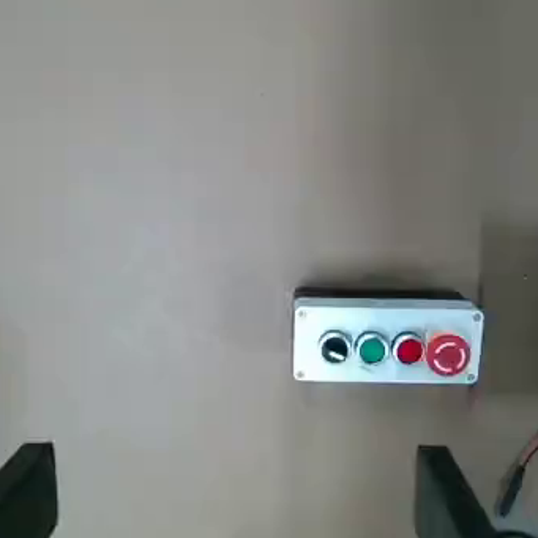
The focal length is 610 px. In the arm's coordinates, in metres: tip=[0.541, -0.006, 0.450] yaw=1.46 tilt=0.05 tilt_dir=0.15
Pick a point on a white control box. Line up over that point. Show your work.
White control box: pixel (381, 341)
Spot straight below the gripper: (265, 228)
Offset right in the image ≈ 0.103 m
Offset up in the image ≈ -0.093 m
Image right, in the arm's axes = (cos(yaw), sin(yaw)) = (cos(1.46), sin(1.46)) = (0.111, 0.994)
Image up, in the arm's axes = (-sin(yaw), cos(yaw)) = (-0.994, 0.111)
Move = offset right × image right + offset up × image up = 0.103 × (0.111, 0.994) + (-0.093) × (-0.994, 0.111) = (0.104, 0.092) m
Goal = tip + move = (0.541, -0.006) + (0.104, 0.092) = (0.645, 0.086) m
Length of the move = √(0.104² + 0.092²) = 0.139 m
Lined up before moving (within 0.02 m)? 0.139 ≥ 0.02, so no
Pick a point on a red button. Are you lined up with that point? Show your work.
Red button: pixel (447, 349)
Spot straight below the gripper: (265, 228)
Offset right in the image ≈ 0.160 m
Offset up in the image ≈ -0.099 m
Image right, in the arm's axes = (cos(yaw), sin(yaw)) = (cos(1.46), sin(1.46)) = (0.111, 0.994)
Image up, in the arm's axes = (-sin(yaw), cos(yaw)) = (-0.994, 0.111)
Move = offset right × image right + offset up × image up = 0.160 × (0.111, 0.994) + (-0.099) × (-0.994, 0.111) = (0.116, 0.148) m
Goal = tip + move = (0.541, -0.006) + (0.116, 0.148) = (0.657, 0.142) m
Length of the move = √(0.116² + 0.148²) = 0.188 m
Lined up (within 0.02 m)? 0.188 ≥ 0.02, so no
